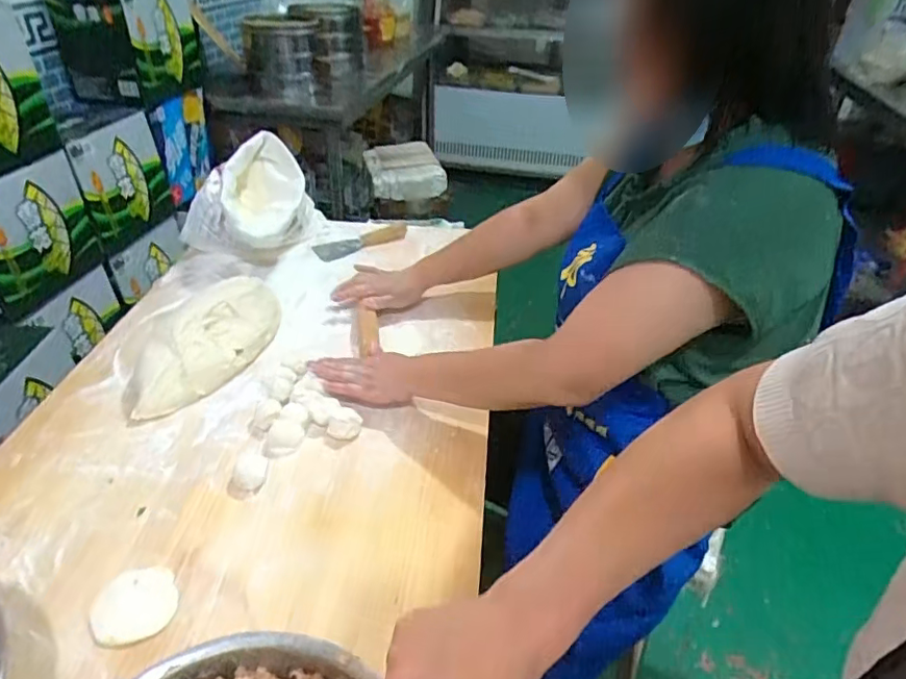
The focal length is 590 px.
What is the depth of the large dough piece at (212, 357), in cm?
85.6
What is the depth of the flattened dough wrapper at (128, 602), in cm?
57.3
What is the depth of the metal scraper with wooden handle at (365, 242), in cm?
118.4
